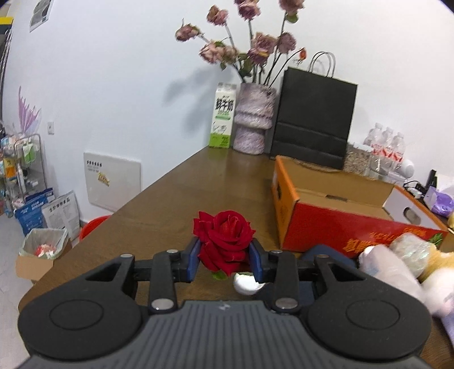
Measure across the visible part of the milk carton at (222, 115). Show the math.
True size ≈ 7.4 cm
Edge pixels: (212, 114), (233, 117)
Size in the image = √((233 - 212)² + (117 - 114)²) = 21 px
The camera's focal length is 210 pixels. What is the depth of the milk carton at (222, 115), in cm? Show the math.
Distance from the camera = focal length · true size / size in the image = 210 · 7.4 / 21 = 74.0 cm
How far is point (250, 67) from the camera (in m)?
0.622
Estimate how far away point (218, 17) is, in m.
0.493
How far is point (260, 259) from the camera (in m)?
0.108
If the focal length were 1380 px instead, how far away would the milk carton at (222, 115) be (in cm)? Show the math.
Distance from the camera = focal length · true size / size in the image = 1380 · 7.4 / 21 = 486.3 cm
